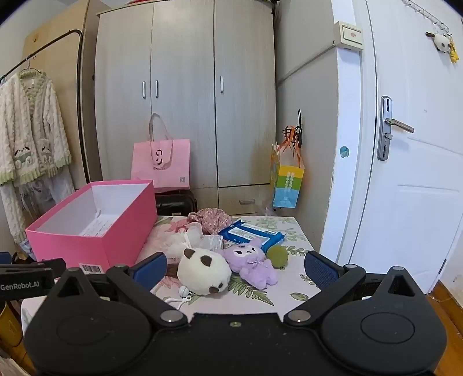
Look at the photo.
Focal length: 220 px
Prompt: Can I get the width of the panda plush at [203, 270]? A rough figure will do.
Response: 8 centimeters

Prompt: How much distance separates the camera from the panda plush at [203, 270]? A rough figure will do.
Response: 30 centimeters

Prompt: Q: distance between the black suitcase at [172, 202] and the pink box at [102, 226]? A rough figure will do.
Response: 54 centimeters

